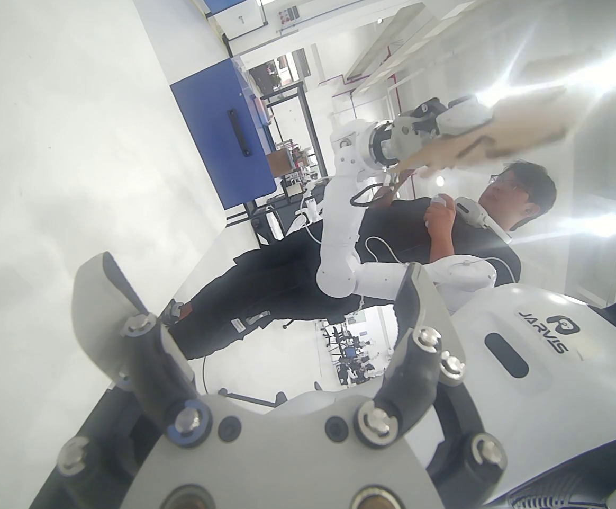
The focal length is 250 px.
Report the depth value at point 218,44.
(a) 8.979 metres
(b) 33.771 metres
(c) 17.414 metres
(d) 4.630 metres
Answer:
(d)
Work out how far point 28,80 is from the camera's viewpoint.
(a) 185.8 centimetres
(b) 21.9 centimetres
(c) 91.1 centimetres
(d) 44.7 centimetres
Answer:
(b)
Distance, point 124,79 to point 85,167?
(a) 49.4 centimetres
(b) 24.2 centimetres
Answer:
(b)
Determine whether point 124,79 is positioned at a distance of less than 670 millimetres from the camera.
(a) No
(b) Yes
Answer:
(b)
